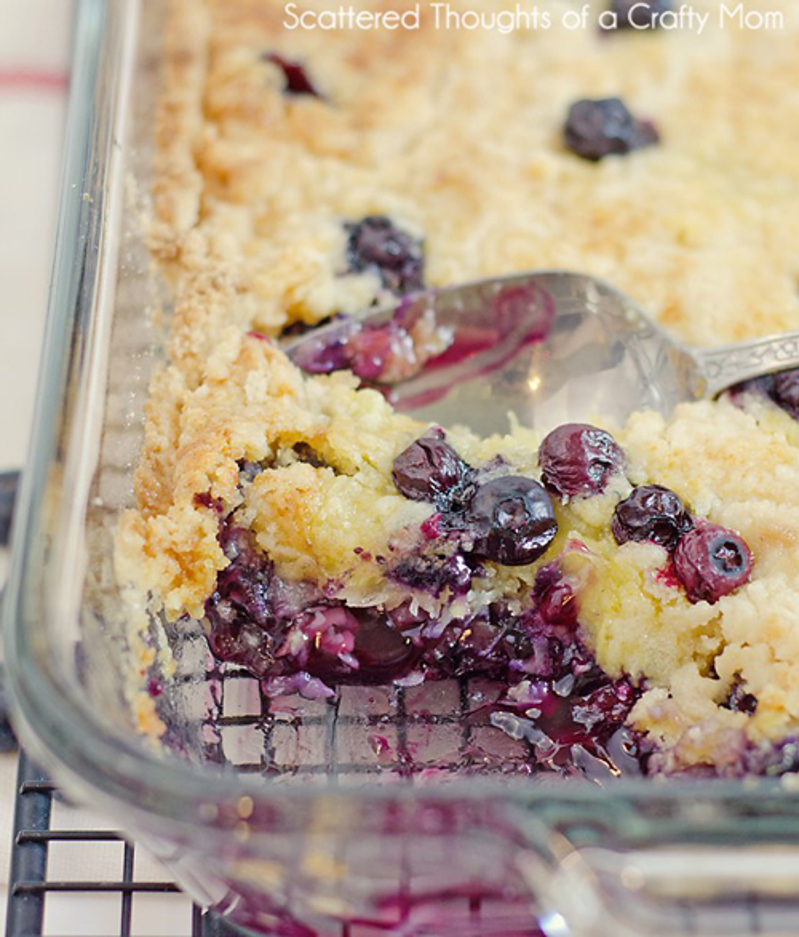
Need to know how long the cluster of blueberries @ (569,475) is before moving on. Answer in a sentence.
Judging from the image, the cluster of blueberries @ (569,475) is about 5 centimeters long.
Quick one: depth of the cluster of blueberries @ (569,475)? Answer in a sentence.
Seen from the camera, the cluster of blueberries @ (569,475) lies at a depth of 28 centimeters.
